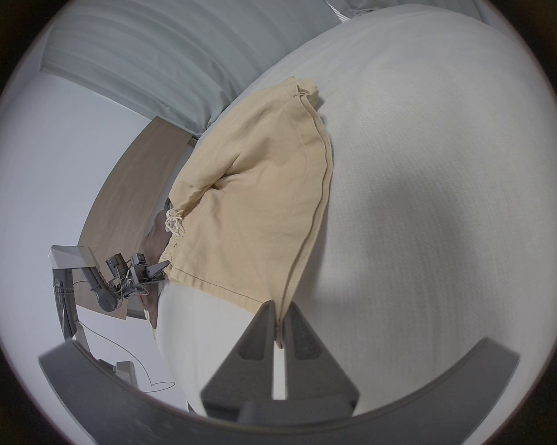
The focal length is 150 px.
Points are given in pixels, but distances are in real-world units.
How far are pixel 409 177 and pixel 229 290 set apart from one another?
0.175 m

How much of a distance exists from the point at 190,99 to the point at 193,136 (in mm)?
357

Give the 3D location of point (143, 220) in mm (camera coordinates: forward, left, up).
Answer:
(755, 856, 19)

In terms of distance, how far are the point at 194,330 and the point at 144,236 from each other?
911 mm

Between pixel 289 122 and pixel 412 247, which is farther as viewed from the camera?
pixel 289 122

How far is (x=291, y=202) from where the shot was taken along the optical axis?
0.402 feet

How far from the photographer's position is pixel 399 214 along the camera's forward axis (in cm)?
7.0

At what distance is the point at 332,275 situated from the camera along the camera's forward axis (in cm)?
8.7

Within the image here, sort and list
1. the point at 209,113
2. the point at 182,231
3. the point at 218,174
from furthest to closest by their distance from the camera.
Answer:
the point at 209,113, the point at 182,231, the point at 218,174

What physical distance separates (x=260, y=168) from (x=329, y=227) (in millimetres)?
108

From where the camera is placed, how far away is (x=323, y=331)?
0.252 ft

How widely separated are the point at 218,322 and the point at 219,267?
0.212 ft

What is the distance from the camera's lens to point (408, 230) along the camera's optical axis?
0.211 feet

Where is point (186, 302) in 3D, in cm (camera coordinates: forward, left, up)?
(22.2, 16.1, -14.1)

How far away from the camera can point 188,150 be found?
1129 mm

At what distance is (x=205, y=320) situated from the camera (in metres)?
0.166

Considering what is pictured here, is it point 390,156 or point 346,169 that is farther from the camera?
point 346,169

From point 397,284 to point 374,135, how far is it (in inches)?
4.13

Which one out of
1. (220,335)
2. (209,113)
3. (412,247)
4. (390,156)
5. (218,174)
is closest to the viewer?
(412,247)

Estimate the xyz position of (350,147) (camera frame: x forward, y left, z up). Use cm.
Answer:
(10.7, -5.8, 6.1)

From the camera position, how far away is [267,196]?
0.478 feet

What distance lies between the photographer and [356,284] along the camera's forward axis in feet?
0.247

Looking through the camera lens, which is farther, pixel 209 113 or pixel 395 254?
pixel 209 113
